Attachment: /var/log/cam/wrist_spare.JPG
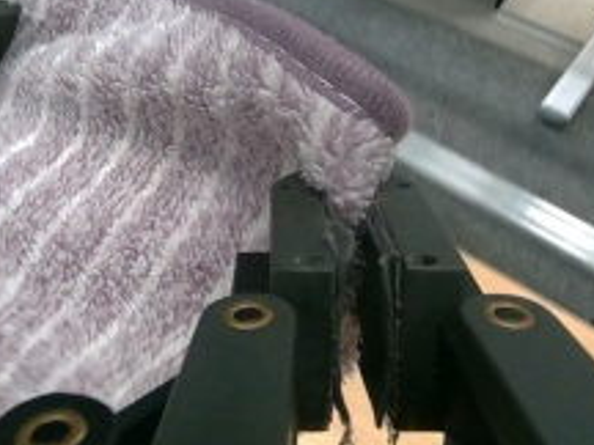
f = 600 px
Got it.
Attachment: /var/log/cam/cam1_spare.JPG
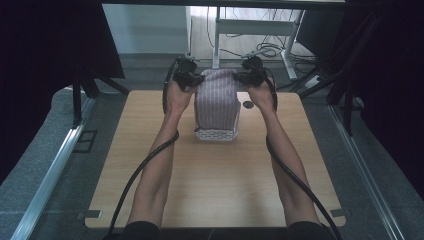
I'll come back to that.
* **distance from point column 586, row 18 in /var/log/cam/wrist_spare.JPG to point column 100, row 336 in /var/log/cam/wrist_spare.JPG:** 1.74 m
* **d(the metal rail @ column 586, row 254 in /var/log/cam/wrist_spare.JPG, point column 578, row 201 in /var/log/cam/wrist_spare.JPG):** 0.12 m
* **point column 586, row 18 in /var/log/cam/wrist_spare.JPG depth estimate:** 1.56 m
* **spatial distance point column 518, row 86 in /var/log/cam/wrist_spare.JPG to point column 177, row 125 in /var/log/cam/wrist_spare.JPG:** 1.41 m
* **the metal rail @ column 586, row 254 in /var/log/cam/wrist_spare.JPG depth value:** 1.16 m
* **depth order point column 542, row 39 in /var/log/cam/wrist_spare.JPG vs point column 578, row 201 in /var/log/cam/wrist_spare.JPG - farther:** point column 542, row 39 in /var/log/cam/wrist_spare.JPG
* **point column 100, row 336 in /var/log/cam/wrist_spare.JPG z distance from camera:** 0.14 m
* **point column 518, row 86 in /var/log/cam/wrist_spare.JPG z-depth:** 1.40 m
